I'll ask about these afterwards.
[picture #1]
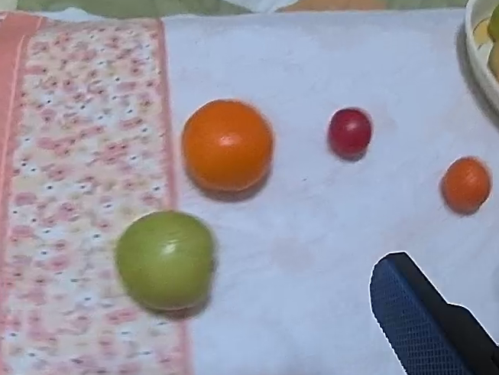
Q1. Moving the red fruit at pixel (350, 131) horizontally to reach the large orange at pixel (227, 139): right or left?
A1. Left

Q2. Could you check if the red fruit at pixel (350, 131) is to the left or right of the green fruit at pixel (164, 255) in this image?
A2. Right

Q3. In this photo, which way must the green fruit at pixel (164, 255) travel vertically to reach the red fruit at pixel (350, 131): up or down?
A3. Up

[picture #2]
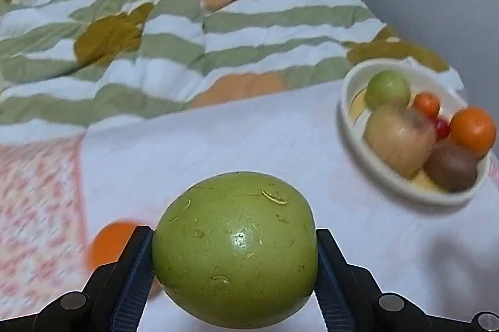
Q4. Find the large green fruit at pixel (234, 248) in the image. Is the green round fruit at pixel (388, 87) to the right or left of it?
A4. Right

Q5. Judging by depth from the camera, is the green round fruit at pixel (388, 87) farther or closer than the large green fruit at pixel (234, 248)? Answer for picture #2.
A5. Farther

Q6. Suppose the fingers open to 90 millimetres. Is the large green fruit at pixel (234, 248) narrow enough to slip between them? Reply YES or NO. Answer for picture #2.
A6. YES

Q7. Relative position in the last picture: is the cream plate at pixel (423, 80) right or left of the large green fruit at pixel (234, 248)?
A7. Right

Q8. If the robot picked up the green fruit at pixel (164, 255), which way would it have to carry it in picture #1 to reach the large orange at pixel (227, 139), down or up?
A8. Up

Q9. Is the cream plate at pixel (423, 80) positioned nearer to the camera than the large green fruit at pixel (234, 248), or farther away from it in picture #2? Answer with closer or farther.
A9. Farther

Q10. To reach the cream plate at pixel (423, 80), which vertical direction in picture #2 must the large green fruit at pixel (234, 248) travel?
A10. Up

